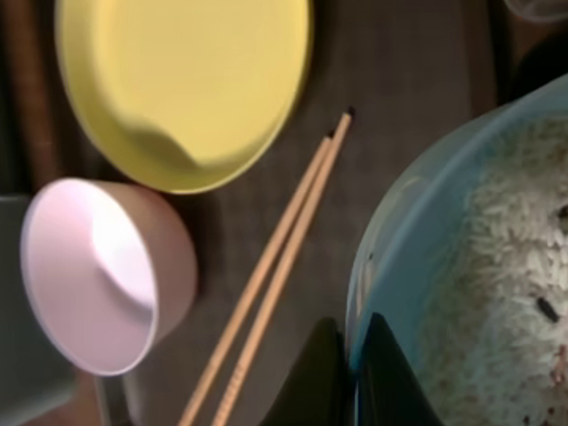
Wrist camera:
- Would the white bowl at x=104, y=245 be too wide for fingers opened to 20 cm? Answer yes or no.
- No
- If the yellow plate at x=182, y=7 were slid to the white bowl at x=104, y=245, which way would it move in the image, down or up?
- Down
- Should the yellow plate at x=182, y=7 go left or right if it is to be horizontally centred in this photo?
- Right
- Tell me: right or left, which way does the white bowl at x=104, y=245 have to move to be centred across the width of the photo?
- Right
